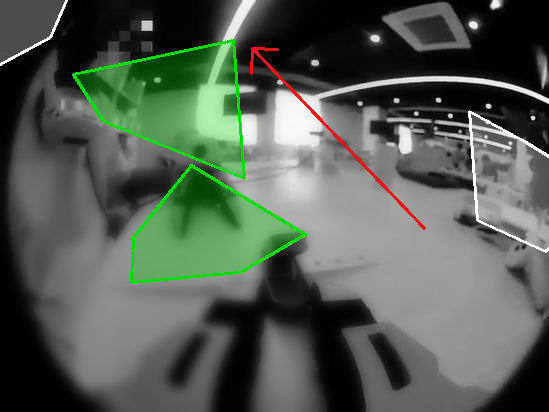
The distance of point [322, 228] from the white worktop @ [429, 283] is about 15.4cm.
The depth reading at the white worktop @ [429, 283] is 11.6cm.
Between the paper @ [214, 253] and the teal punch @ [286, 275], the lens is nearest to the teal punch.
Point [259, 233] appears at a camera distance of 22.3cm.
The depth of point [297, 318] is 10.0cm.
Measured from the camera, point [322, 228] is 24.0cm away.
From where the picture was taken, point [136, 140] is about 279.5cm away.
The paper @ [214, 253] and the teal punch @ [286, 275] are 9.5cm apart.
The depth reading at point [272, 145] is 473.0cm.
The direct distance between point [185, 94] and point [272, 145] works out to 270.8cm.
